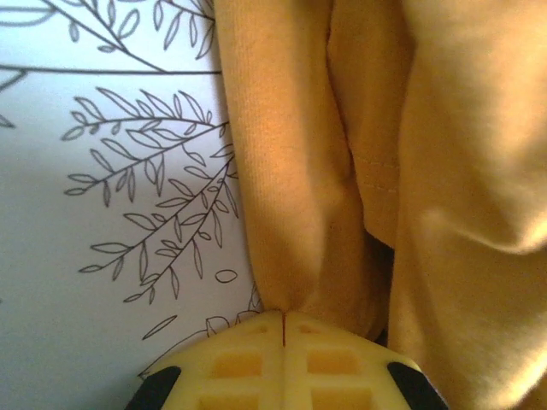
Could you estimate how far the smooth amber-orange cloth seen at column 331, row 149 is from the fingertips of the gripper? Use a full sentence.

The distance from the fingertips to the smooth amber-orange cloth seen at column 331, row 149 is 5.1 cm.

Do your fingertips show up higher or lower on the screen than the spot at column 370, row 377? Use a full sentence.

In the image, the fingertips appear higher than the spot at column 370, row 377.

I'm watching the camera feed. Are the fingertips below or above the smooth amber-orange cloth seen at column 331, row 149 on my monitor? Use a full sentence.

The fingertips appear below the smooth amber-orange cloth seen at column 331, row 149 in the picture.

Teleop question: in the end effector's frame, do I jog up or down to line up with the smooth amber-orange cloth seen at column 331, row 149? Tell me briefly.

The gripper should go up.

